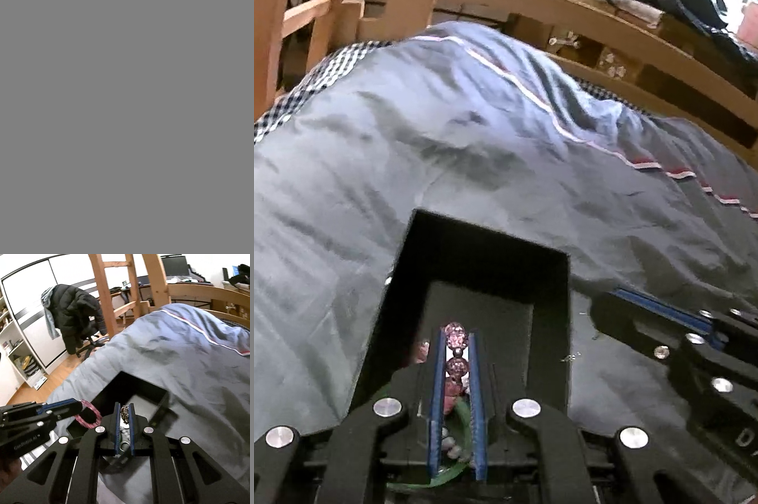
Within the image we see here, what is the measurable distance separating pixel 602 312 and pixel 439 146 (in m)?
0.222

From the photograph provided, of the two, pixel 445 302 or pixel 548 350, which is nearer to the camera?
pixel 548 350

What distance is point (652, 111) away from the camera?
74.3cm

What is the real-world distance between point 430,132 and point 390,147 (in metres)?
0.040

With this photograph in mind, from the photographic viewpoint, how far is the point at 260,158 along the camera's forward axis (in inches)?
8.51

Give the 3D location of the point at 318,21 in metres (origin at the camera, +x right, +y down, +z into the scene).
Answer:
(-0.354, -0.473, 0.499)

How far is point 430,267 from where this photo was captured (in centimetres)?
26.9

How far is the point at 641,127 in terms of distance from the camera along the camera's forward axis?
568 mm

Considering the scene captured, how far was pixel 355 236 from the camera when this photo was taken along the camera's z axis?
24.1 centimetres

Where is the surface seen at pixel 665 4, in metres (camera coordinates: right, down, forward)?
(0.434, -0.625, 0.642)

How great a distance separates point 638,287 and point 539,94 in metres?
0.298

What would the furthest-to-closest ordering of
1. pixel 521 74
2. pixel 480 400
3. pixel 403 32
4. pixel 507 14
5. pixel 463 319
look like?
pixel 507 14, pixel 403 32, pixel 521 74, pixel 463 319, pixel 480 400

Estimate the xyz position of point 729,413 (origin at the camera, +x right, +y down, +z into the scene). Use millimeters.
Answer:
(67, 45, 77)

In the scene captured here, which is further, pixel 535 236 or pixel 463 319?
pixel 535 236

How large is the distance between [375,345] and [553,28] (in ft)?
6.015

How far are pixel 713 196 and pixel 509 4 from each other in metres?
0.535

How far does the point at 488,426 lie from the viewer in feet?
0.243

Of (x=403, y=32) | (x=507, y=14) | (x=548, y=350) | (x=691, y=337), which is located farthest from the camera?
(x=507, y=14)

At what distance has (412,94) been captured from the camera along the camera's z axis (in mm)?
302

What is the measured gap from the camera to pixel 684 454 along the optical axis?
0.243 meters

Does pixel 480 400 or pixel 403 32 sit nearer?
pixel 480 400

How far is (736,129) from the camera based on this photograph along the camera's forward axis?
0.853m

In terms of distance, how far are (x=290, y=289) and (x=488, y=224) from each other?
0.574ft
